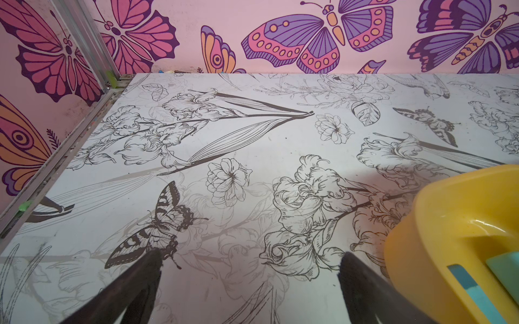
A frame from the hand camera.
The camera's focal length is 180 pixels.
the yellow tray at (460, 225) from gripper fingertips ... 0.223 m
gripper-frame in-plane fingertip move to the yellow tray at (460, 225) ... right: 0.206 m, down: 0.049 m
